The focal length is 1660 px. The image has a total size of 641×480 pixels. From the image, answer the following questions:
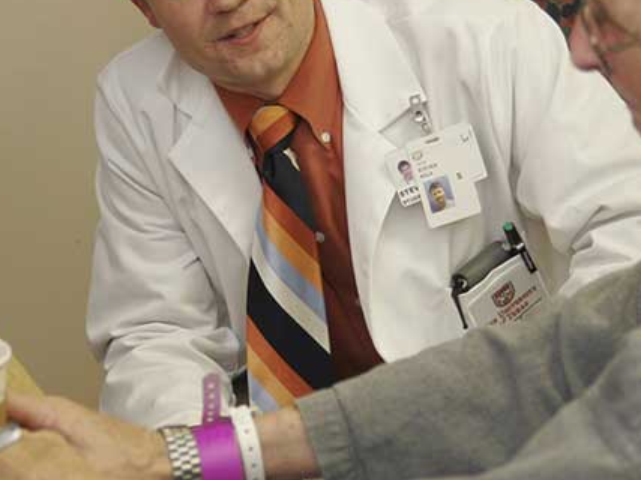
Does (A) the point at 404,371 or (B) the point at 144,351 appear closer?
(A) the point at 404,371

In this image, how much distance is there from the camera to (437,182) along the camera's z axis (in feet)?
6.84

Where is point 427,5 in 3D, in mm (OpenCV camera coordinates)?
(142, -313, 2204)

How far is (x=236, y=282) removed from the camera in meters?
2.18

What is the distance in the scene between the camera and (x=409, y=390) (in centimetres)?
145

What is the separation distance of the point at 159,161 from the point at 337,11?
31 centimetres

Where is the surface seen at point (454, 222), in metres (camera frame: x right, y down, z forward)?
(0.17, -0.02, 2.09)

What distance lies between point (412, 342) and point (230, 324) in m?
0.29

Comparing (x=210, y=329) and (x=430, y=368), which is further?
(x=210, y=329)

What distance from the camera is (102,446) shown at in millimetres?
1443

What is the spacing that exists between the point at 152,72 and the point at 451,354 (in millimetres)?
888

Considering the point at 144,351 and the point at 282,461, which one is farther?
the point at 144,351

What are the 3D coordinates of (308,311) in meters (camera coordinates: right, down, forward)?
(-0.01, 0.09, 2.07)

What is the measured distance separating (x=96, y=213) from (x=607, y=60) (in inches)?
92.7

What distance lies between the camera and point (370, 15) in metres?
2.21

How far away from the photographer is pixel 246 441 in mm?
1461

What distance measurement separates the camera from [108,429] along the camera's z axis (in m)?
1.46

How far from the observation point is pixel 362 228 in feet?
6.77

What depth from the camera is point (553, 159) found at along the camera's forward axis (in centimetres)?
206

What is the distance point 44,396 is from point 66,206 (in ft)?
6.91

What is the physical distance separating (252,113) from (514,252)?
15.2 inches
